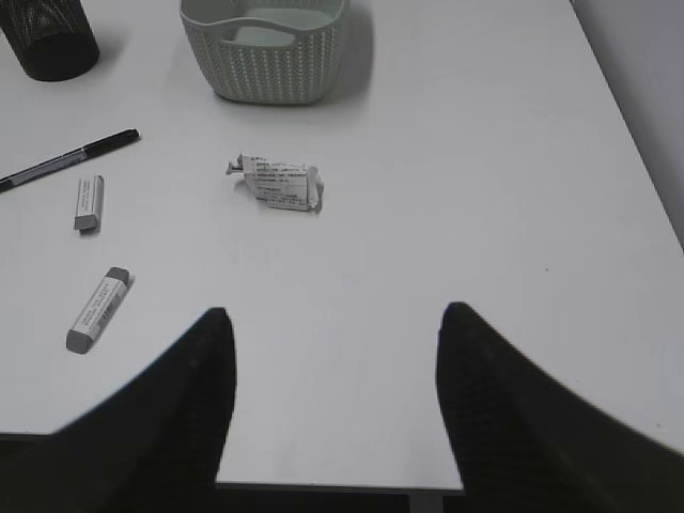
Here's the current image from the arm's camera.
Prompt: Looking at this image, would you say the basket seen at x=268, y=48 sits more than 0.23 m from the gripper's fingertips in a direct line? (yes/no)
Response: Yes

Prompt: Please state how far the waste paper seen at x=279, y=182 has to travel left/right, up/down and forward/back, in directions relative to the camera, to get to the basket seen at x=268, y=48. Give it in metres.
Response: Left: 0.014 m; up: 0.121 m; forward: 0.039 m

